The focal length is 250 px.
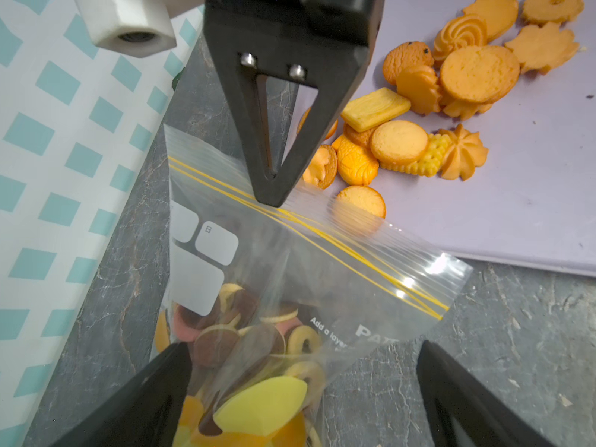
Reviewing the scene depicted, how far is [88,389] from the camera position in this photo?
255 mm

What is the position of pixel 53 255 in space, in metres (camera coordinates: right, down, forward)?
(-0.281, 0.034, 0.293)

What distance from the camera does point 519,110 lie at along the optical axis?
0.192 m

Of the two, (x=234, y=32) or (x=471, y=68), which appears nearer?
(x=234, y=32)

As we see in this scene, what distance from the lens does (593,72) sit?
182mm

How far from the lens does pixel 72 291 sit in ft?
1.038

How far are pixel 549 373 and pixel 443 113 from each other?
7.28 inches

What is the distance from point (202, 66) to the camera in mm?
340

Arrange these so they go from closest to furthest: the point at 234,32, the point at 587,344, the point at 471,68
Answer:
1. the point at 234,32
2. the point at 587,344
3. the point at 471,68

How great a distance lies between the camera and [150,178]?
311 millimetres

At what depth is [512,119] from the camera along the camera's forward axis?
0.192 meters

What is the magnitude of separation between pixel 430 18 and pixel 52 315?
515mm

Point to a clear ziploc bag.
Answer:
(327,270)

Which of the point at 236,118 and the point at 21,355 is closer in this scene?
the point at 236,118

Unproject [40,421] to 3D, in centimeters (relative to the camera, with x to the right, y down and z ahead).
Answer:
(-26.0, 18.8, 26.4)

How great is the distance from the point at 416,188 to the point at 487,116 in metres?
0.079

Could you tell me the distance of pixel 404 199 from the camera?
203 mm

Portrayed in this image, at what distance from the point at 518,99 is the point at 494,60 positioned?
45 mm
